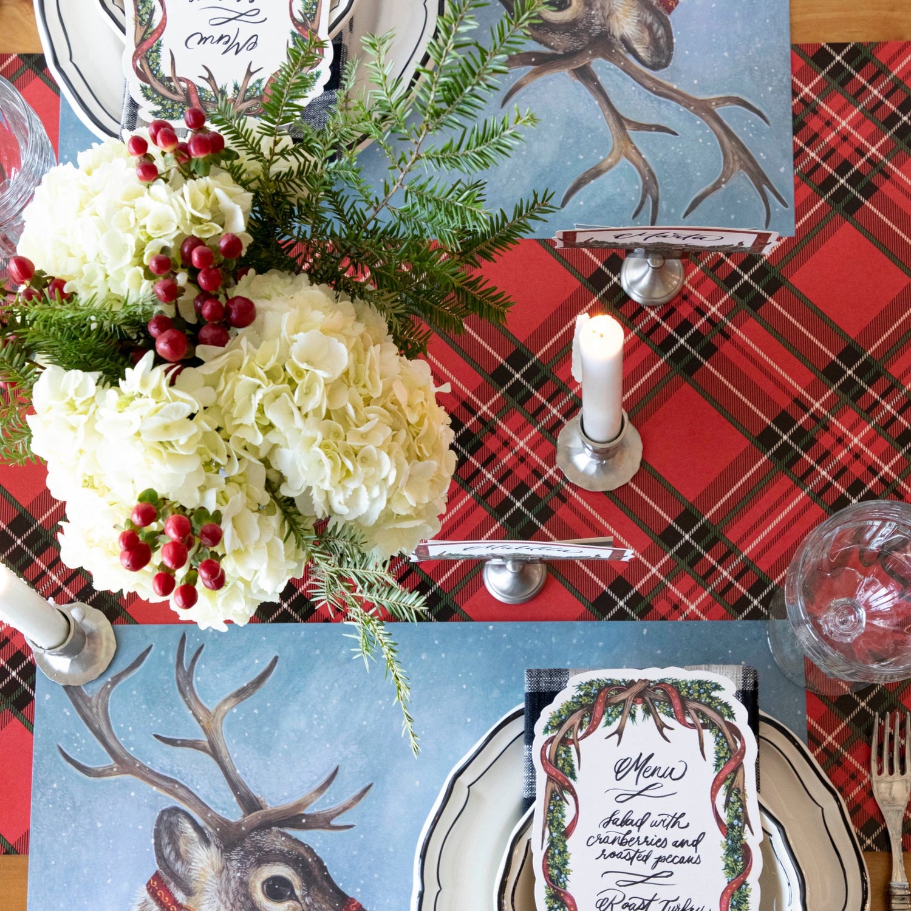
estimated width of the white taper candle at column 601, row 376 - 0.9 inches
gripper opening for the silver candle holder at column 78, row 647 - 2.0 inches
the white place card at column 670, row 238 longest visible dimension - 4.8 inches
